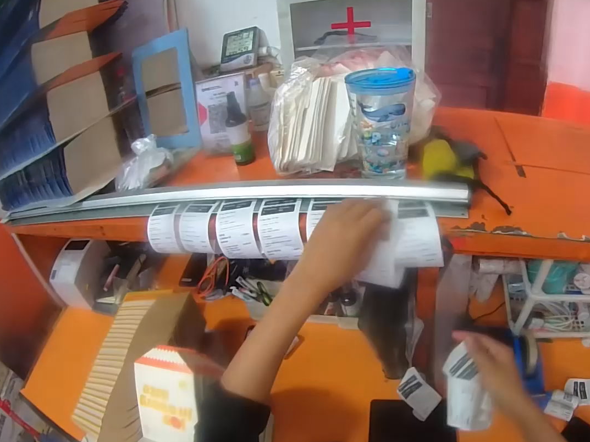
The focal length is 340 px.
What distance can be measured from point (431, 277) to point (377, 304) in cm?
12.9

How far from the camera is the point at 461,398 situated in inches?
11.82

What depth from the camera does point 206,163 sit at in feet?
2.064

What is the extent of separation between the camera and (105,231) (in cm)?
57.9

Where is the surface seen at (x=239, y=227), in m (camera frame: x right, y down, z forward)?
(-0.075, 0.007, 0.451)

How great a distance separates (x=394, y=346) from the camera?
54.0cm

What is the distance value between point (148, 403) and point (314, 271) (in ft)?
1.000

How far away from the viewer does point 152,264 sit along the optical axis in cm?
108.4

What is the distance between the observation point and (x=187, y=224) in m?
0.491

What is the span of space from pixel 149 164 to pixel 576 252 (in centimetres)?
66.1

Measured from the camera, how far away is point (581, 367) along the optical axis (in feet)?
1.571

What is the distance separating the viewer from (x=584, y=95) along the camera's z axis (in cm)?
159.0

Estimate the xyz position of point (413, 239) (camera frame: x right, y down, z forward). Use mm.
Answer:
(133, 21, 366)

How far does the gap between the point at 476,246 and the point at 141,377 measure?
0.468 meters

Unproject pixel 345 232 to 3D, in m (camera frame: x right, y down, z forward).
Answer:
(0.052, 0.012, 0.344)

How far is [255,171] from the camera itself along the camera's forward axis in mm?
589

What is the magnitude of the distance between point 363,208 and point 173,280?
31.73 inches
